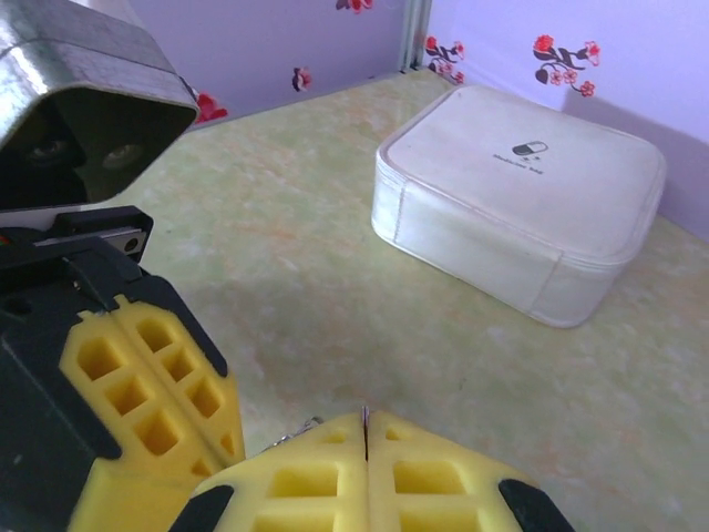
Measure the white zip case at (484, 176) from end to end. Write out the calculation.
Real span ~ 25.6 cm
Opposite edges: (395, 132), (637, 253)
Span in pixels = sqrt((637 - 395)**2 + (253 - 132)**2) = 271 px
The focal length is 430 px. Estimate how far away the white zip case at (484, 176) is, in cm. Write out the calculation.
Depth = focal length * real span / span in pixels = 430 * 25.6 / 271 = 40.6 cm
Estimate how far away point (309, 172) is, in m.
0.561
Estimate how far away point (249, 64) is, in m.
0.693
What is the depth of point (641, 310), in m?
0.432
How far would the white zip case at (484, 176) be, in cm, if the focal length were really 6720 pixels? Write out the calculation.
Depth = focal length * real span / span in pixels = 6720 * 25.6 / 271 = 634.8 cm
